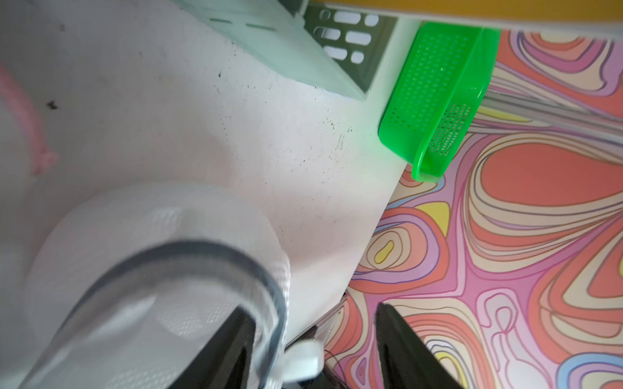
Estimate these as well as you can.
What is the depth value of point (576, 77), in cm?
43.1 cm
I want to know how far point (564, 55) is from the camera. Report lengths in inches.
15.7 in
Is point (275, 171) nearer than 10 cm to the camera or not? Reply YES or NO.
NO
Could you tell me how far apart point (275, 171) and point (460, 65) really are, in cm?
28.6 cm
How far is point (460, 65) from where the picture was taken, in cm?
30.2 cm
